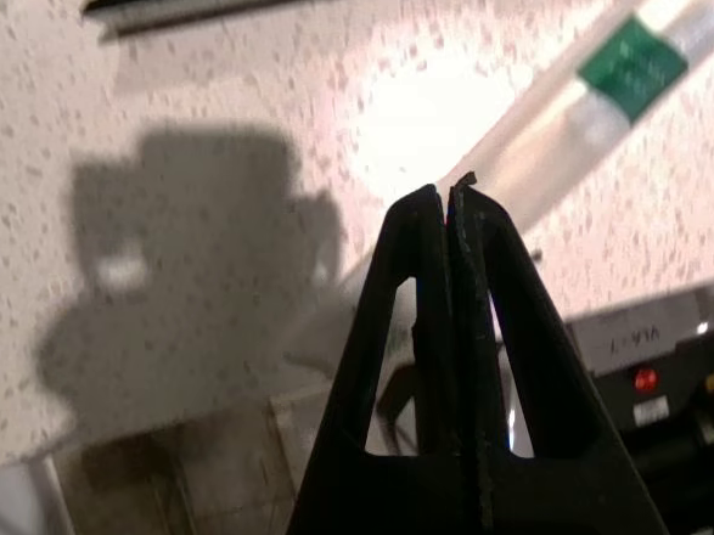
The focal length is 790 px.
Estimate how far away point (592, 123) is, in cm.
26.4
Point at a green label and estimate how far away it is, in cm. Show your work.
Pixel: (635, 65)
Opposite edges: (607, 97), (660, 40)
Apparent span = sqrt((660 - 607)**2 + (97 - 40)**2) = 78 px
Actual span ~ 2.6 cm
Depth = focal length * actual span / apparent span = 790 * 2.6 / 78 = 26.3 cm
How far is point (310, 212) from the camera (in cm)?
27.2
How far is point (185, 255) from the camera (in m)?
0.27
